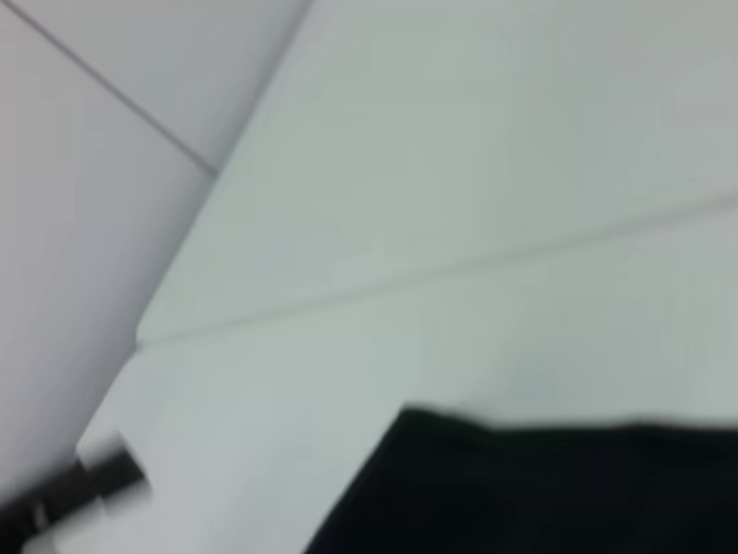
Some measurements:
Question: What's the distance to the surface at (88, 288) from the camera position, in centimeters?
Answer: It's about 92.6 cm away.

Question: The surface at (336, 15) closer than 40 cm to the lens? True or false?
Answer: False

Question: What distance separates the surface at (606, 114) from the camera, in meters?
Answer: 0.577 m or so.

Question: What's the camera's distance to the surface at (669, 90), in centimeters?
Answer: Looks like 54.8 cm.

